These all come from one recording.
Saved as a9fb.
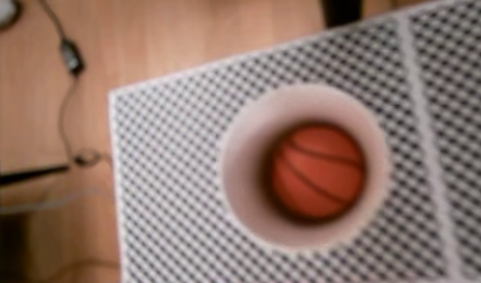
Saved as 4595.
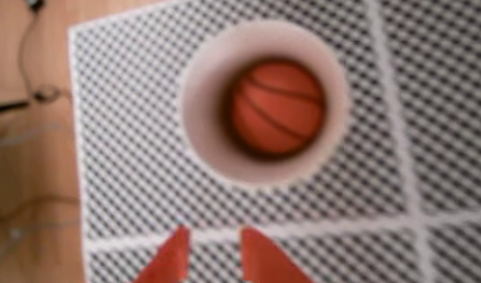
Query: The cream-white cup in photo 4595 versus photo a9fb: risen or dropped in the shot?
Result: risen
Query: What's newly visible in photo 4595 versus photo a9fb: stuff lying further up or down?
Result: down
